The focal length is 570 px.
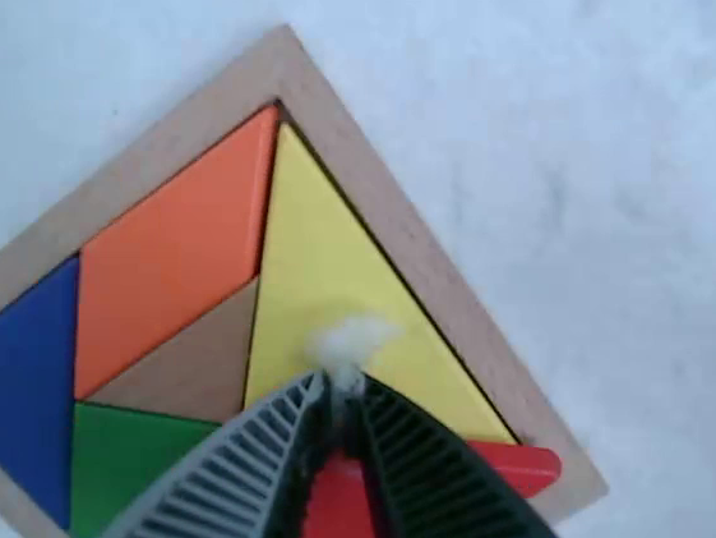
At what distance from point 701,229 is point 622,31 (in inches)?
1.71

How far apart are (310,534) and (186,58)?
0.110 metres

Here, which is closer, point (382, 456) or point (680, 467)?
point (382, 456)

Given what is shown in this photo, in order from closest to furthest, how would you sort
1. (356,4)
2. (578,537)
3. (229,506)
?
(229,506) → (356,4) → (578,537)

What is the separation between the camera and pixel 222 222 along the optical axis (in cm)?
12.0

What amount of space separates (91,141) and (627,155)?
110 mm

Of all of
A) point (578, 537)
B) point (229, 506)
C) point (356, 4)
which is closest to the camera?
point (229, 506)

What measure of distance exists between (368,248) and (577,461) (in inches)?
2.75

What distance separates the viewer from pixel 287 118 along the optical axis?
11.6 centimetres

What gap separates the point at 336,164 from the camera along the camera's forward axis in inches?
4.65

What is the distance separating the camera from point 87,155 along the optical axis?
0.122 meters

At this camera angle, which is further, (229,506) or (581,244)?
(581,244)

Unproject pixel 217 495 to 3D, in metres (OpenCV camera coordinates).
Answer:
(-0.022, 0.035, 0.089)

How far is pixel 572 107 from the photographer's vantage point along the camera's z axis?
0.117 metres

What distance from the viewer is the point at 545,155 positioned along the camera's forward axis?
119 millimetres

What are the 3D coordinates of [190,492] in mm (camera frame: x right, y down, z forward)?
(-26, 34, 88)

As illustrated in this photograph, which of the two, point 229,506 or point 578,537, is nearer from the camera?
point 229,506

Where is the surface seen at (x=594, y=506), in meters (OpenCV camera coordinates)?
(0.056, 0.056, 0.135)

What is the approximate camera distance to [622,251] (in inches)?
4.81

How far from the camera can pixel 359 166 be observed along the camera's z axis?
118 mm

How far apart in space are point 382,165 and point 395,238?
15mm

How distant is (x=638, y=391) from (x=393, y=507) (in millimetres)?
70

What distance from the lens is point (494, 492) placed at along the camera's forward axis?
89mm
